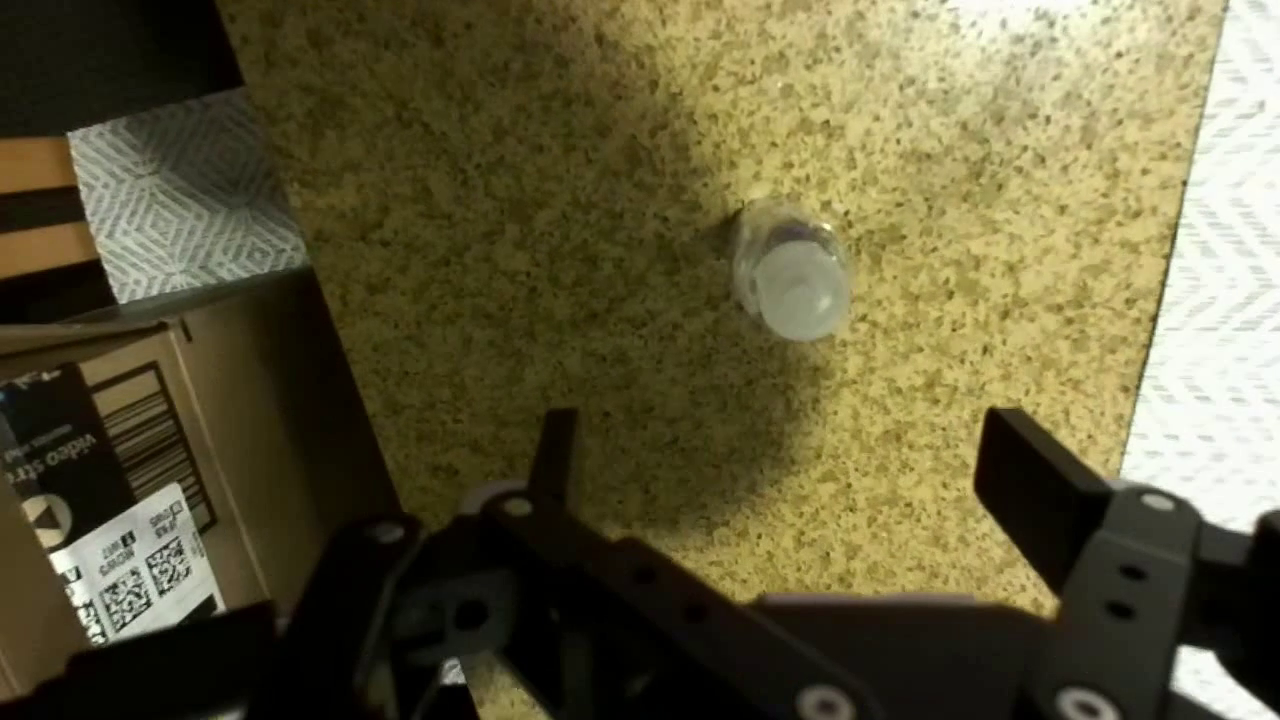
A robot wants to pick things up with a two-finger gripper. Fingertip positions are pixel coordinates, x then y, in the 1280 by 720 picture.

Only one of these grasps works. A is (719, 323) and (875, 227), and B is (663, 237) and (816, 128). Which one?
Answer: A

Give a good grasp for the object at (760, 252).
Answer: [[705, 299], [873, 233]]

